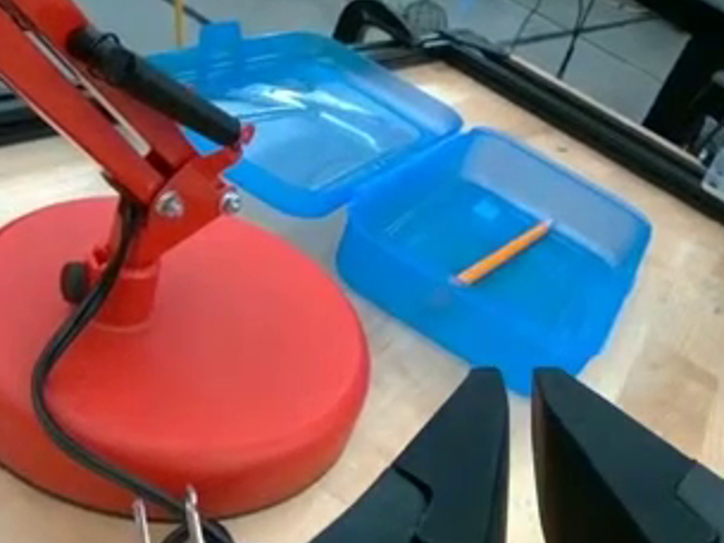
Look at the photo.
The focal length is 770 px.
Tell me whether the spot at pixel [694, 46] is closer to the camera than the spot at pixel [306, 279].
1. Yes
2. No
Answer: 2
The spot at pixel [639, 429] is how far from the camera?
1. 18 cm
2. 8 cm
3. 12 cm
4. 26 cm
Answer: 2
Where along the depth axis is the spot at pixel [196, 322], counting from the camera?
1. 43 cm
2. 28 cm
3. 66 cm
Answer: 2
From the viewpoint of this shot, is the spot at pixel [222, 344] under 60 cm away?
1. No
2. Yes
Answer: 2
